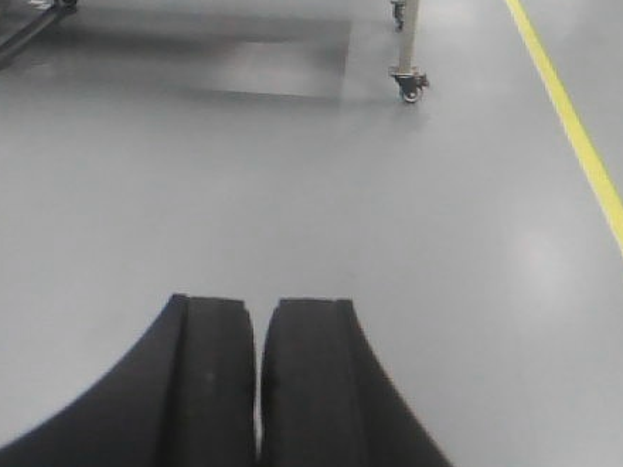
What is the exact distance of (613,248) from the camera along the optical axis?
1.709 metres

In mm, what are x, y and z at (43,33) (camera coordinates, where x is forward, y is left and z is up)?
(2605, 1041, 779)

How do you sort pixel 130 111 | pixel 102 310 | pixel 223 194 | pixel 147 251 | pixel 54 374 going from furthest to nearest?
pixel 130 111 → pixel 223 194 → pixel 147 251 → pixel 102 310 → pixel 54 374

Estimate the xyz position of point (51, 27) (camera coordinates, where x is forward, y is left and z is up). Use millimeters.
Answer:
(2662, 1030, 818)

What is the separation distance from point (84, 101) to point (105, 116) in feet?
0.465

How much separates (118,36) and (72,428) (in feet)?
9.042

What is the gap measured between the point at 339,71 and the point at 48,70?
1.018 metres

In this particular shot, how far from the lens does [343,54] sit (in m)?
2.574

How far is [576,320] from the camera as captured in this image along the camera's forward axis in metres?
1.508

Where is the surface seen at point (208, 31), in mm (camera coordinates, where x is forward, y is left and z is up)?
(2687, 401, 795)

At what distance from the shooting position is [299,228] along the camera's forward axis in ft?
5.583

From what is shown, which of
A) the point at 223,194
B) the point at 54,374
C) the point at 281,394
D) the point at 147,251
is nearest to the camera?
the point at 281,394

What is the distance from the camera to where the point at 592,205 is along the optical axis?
6.068ft

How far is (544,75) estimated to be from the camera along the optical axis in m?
2.487

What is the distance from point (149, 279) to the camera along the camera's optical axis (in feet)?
4.989

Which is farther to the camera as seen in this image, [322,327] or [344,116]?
[344,116]

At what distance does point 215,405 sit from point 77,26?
287.5 cm

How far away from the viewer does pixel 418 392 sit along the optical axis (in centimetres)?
132.8

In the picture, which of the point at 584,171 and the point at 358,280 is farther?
the point at 584,171

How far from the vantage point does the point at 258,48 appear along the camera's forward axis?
257.8cm

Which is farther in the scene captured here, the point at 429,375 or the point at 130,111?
the point at 130,111

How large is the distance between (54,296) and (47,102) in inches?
37.26

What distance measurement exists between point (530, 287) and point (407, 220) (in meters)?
0.326
